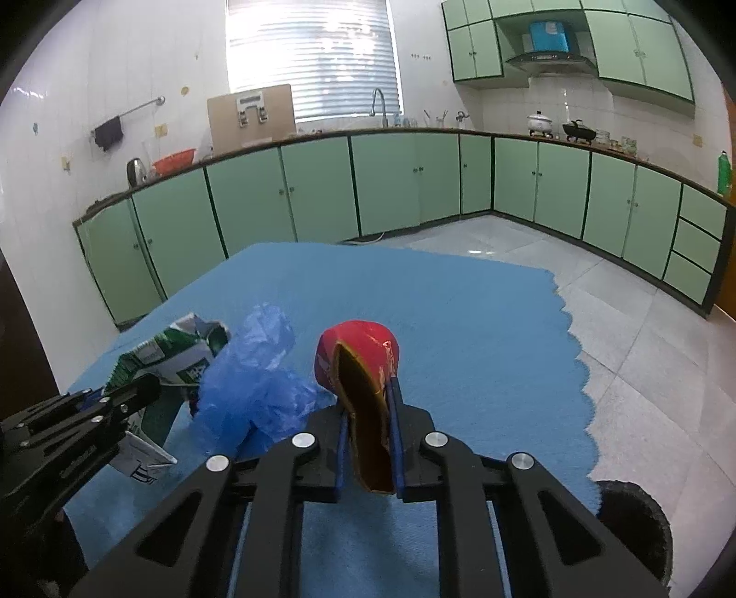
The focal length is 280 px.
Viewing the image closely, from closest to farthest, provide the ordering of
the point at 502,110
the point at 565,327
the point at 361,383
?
1. the point at 361,383
2. the point at 565,327
3. the point at 502,110

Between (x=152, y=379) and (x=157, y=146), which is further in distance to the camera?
(x=157, y=146)

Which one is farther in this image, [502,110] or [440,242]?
[502,110]

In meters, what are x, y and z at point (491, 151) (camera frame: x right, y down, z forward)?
(1.059, -1.398, 2.001)

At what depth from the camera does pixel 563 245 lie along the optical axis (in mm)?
1683

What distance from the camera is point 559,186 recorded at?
5.264 ft

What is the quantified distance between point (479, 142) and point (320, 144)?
53.66 inches

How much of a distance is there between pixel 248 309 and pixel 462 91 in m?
3.089

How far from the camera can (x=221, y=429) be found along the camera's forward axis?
5.13 inches

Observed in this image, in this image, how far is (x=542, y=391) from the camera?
0.585 ft

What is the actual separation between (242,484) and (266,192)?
1622 millimetres

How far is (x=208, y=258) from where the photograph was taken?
1.380 m

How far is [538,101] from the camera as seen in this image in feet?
5.648

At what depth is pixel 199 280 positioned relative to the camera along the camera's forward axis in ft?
1.447

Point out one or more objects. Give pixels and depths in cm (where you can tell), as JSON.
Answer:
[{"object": "flattened red packet", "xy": [363, 345]}, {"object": "bag", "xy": [258, 382], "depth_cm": 12.9}, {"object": "dark round container", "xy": [639, 525]}, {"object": "carton", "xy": [169, 359], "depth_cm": 14.4}]

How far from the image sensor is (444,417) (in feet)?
0.593

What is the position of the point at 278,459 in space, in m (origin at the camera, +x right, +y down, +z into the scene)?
(-0.025, 0.041, 0.068)

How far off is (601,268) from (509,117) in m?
1.844
